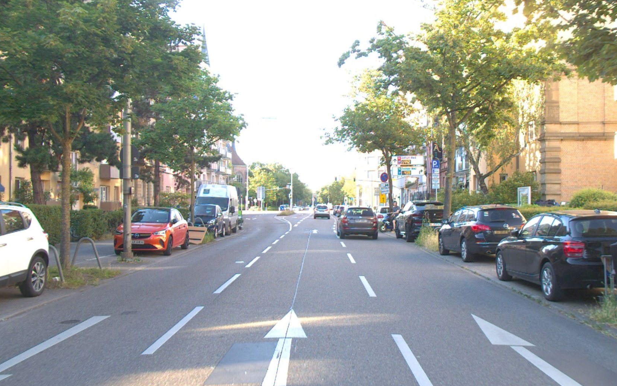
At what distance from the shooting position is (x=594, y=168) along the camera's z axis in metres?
34.8

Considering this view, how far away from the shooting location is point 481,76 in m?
22.0

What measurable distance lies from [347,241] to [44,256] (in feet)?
52.3

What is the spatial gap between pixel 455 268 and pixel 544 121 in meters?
21.9

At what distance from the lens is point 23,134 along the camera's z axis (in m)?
28.7

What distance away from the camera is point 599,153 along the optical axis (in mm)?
34871

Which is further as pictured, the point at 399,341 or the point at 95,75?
the point at 95,75

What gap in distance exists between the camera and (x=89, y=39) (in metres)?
10.7

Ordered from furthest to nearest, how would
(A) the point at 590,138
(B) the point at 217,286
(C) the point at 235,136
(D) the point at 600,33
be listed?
(A) the point at 590,138 > (C) the point at 235,136 > (B) the point at 217,286 > (D) the point at 600,33

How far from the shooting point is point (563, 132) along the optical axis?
34950 millimetres

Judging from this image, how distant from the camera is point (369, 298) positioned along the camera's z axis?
9.98 meters

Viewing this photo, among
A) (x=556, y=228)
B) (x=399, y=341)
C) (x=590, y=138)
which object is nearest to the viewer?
(x=399, y=341)

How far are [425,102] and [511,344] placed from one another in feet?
64.3

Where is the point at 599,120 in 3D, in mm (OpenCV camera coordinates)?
(17006, -4029, 34963)

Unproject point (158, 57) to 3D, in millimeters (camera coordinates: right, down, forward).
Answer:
(-3377, -2891, 13677)

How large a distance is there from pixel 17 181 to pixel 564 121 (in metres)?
31.3

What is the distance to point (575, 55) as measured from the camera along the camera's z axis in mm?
8187

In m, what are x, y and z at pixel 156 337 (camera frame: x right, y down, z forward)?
(-1.81, 1.64, 7.22)

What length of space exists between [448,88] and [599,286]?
12172 millimetres

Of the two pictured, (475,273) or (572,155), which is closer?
(475,273)

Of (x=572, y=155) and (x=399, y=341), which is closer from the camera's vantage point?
(x=399, y=341)

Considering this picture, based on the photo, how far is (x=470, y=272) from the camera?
14.1 metres

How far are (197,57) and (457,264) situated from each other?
8380mm
